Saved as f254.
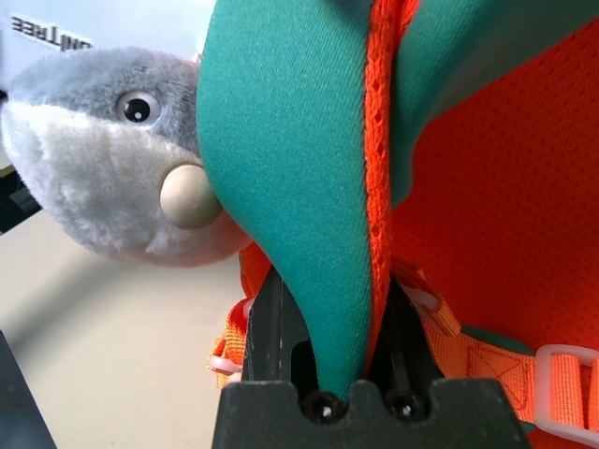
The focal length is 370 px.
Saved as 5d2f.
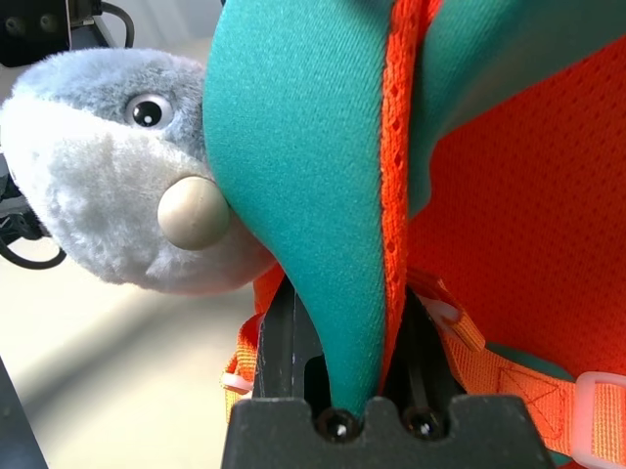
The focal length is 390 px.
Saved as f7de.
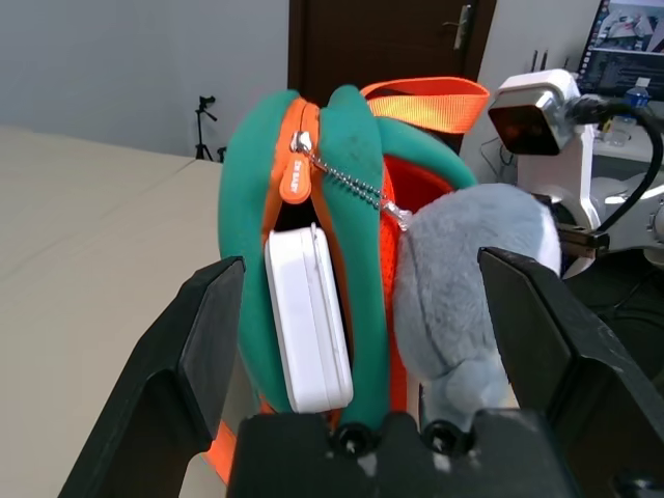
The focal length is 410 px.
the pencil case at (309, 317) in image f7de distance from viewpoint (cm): 18.5
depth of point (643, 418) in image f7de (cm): 6.2
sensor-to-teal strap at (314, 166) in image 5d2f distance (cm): 7.1
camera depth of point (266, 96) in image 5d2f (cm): 7.5
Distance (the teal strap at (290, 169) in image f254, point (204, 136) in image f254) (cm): 2.1
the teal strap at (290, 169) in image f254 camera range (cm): 6.9
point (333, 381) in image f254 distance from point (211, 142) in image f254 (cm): 5.6
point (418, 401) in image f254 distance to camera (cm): 6.4
